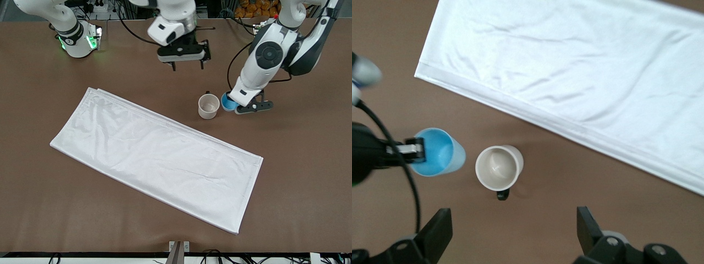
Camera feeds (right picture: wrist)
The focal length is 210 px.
Query: Should the jaws be shifted right to match up with the mug seen at <497, 166>? (yes/no)
Result: No.
Query: By how much should the gripper move forward to bring its tips level with the mug seen at <497, 166>?
Result: Approx. 32.3 centimeters.
